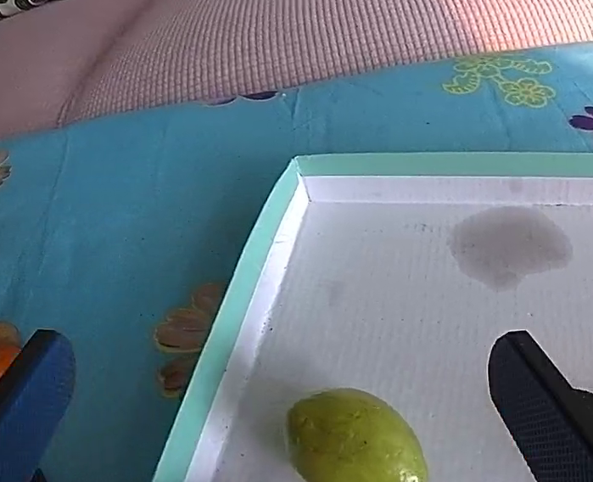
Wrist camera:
the spot at pixel <327, 5> camera range: 18 inches.
depth order the spot at pixel <568, 170> vs the spot at pixel <168, 164> - farther: The spot at pixel <168, 164>.
depth order the spot at pixel <450, 114> vs the spot at pixel <456, 277> - farther: The spot at pixel <450, 114>.
the spot at pixel <153, 394> camera distance: 9 inches.
Euclidean distance the spot at pixel <568, 170> to the spot at pixel <450, 114>: 4 inches.
distance from camera to the spot at pixel <312, 78>: 17 inches.
